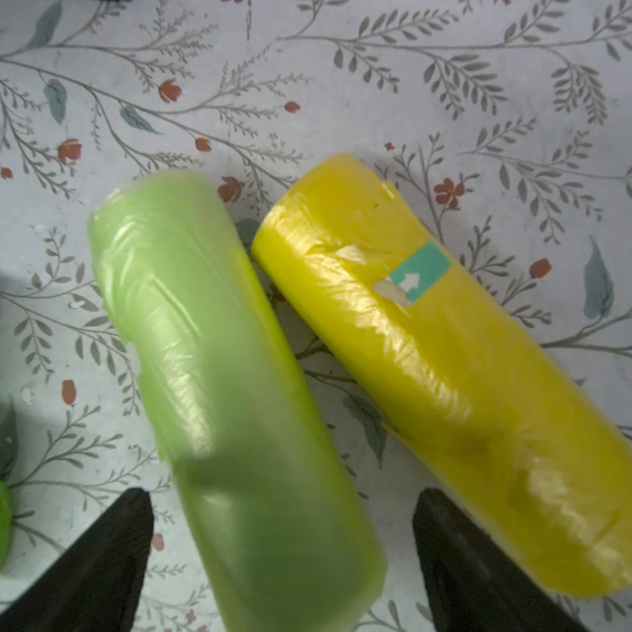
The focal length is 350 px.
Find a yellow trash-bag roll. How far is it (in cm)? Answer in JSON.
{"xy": [481, 402], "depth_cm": 9.8}
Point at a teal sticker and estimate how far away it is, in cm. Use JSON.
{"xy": [414, 277], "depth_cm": 10.5}
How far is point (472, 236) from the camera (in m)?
0.154
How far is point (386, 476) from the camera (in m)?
0.139
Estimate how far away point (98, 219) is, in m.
0.112
